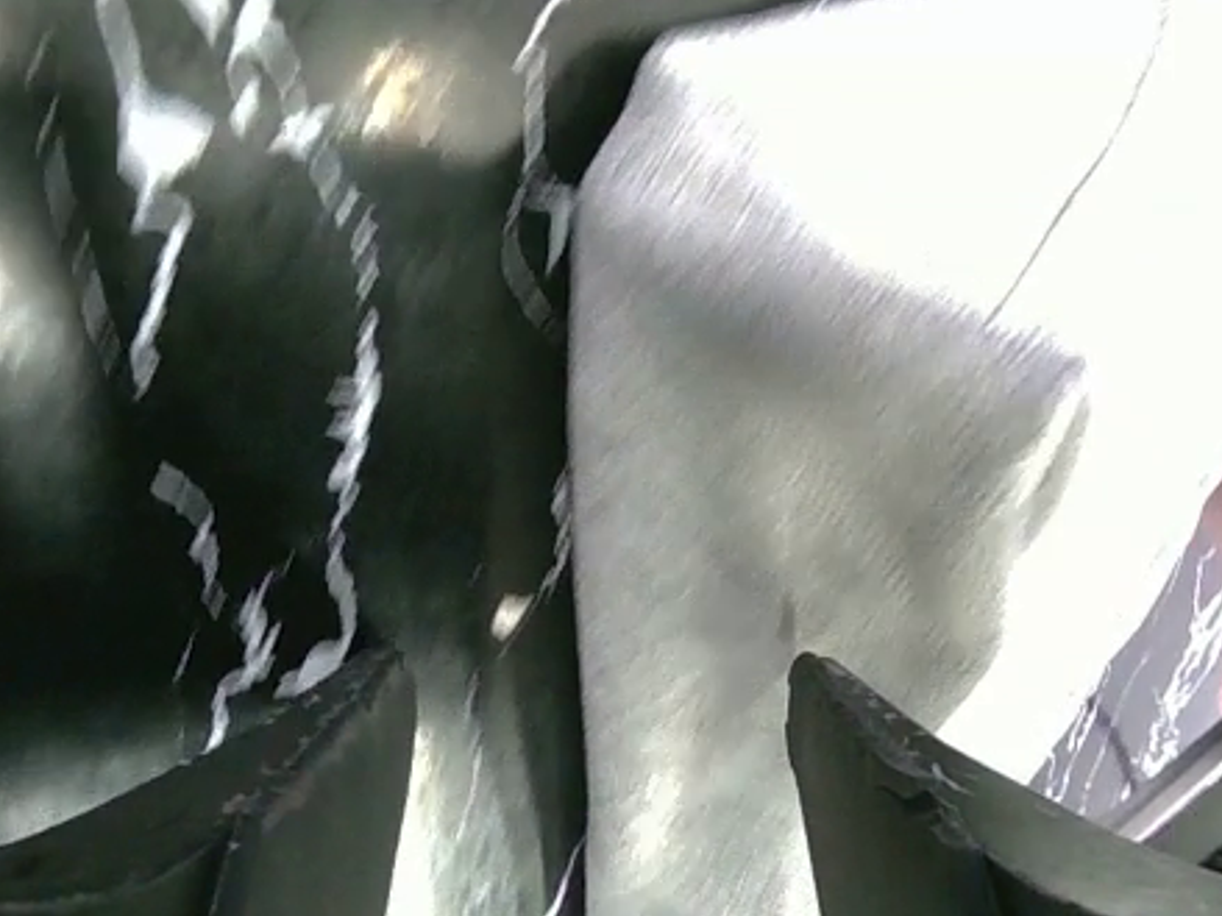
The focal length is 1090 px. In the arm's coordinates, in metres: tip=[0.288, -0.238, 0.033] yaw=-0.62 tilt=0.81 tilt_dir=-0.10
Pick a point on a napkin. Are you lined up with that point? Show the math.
Napkin: pixel (842, 416)
Going straight down, the gripper lands at: (507, 610)
Error right in the picture ≈ 0.029 m
Error up in the picture ≈ 0.035 m
Picture right, in the arm's axes = (cos(yaw), sin(yaw)) = (cos(-0.62), sin(-0.62)) = (0.814, -0.581)
Picture up, in the arm's axes = (-sin(yaw), cos(yaw)) = (0.581, 0.814)
Move = error right * picture right + error up * picture up = 0.029 * (0.814, -0.581) + 0.035 * (0.581, 0.814) = (0.044, 0.012) m
New position = tip + move = (0.288, -0.238) + (0.044, 0.012) = (0.332, -0.226) m
Distance to move = sqrt(0.044^2 + 0.012^2) = 0.046 m
Lined up (within 0.02 m)? 0.046 >= 0.02, so no
